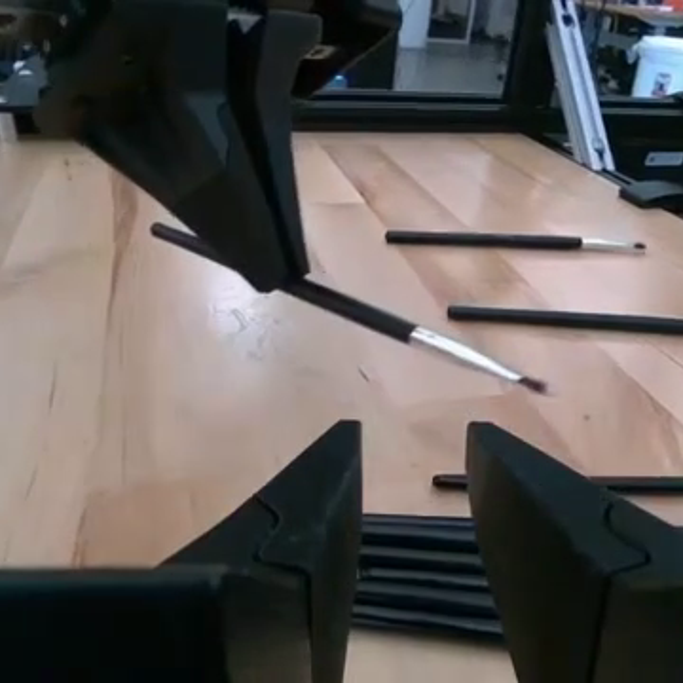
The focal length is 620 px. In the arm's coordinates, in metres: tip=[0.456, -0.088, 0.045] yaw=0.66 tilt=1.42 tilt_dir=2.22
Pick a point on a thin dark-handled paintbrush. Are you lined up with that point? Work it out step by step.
Thin dark-handled paintbrush: at (649, 482)
Where the gripper would land if lowered vertically: (393, 630)
Gap right in the picture ~ 0.076 m
Gap up in the picture ~ 0.049 m
Picture right, in the arm's axes = (cos(yaw), sin(yaw)) = (cos(0.66), sin(0.66)) = (0.790, 0.613)
Picture up, in the arm's axes = (-sin(yaw), cos(yaw)) = (-0.613, 0.790)
Move = gap right * picture right + gap up * picture up = 0.076 * (0.790, 0.613) + 0.049 * (-0.613, 0.790) = (0.030, 0.085) m
Goal = tip + move = (0.456, -0.088) + (0.030, 0.085) = (0.486, -0.003) m
Length of the move = sqrt(0.030**2 + 0.085**2) = 0.090 m
Lined up (within 0.02 m)? 0.090 >= 0.02, so no
